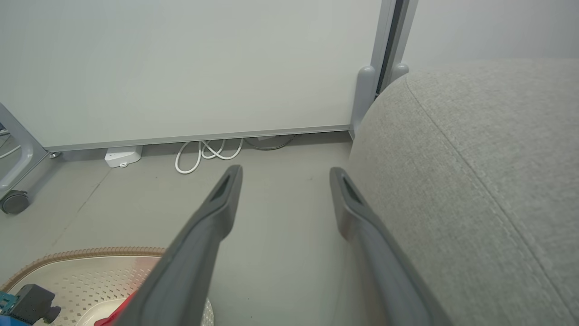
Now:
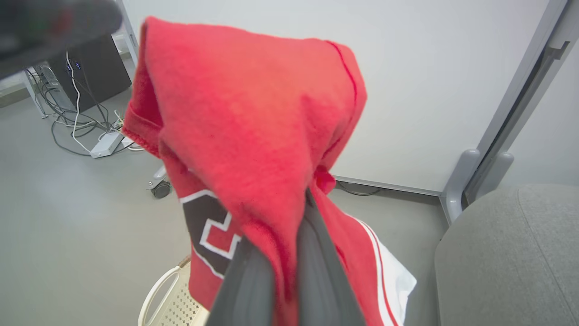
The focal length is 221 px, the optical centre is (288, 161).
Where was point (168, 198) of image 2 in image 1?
[30, 209]
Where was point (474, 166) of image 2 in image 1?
[373, 87]
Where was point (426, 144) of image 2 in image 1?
[319, 70]
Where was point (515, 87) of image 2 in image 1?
out of view
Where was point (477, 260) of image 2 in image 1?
[373, 169]
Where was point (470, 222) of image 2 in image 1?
[364, 132]
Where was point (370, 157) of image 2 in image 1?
[266, 100]
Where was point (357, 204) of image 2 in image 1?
[269, 159]
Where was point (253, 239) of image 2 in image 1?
moved
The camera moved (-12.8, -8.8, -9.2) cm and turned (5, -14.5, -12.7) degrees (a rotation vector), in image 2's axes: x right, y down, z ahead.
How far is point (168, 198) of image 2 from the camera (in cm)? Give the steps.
Same point in image 1: (30, 209)
Lens distortion: too large to triangulate
Depth ~ 78.9 cm
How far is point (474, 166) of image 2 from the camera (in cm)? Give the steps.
Same point in image 1: (373, 87)
Lens distortion: too large to triangulate
Depth ~ 57.1 cm
